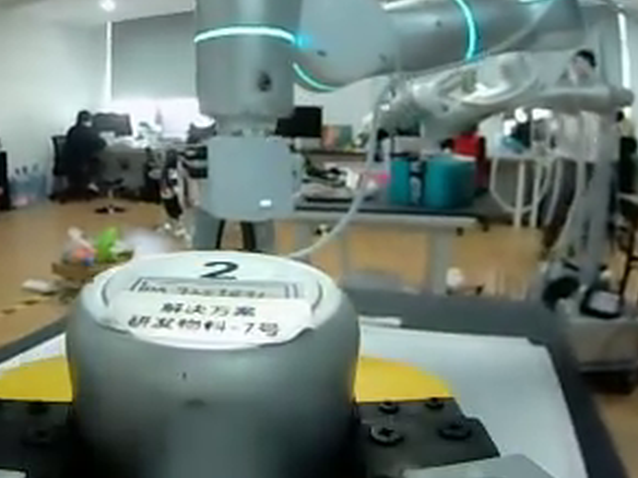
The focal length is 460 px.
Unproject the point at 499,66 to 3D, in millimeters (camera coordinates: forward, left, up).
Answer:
(1382, -622, 535)

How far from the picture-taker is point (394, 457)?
72 millimetres

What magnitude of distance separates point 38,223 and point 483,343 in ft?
14.677

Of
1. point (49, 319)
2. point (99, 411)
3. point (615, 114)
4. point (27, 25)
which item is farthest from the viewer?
point (27, 25)

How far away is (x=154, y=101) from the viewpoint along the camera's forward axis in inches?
200.07

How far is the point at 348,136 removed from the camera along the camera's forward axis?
4900mm

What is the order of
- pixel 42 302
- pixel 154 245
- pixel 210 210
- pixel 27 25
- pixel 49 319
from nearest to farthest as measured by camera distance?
1. pixel 210 210
2. pixel 49 319
3. pixel 42 302
4. pixel 154 245
5. pixel 27 25

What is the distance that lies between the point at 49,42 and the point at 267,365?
19.245ft

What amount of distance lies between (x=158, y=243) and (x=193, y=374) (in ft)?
12.767

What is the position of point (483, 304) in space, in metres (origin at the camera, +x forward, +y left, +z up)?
(0.700, -0.263, -0.109)

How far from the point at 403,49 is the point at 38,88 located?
5.399 meters

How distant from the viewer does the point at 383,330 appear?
0.616m

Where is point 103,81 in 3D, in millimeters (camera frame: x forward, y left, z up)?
(5273, 2764, 2013)

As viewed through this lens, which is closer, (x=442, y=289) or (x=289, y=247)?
(x=442, y=289)

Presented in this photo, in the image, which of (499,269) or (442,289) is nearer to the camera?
(442,289)

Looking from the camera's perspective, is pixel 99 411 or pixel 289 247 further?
pixel 289 247

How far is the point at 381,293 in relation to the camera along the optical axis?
74.3 centimetres

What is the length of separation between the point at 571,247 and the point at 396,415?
7.494 feet

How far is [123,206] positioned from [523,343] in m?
5.038

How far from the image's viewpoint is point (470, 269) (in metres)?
3.160

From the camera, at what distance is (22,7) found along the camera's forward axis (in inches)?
156.85

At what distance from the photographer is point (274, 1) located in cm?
37.9

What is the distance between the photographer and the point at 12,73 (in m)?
4.098
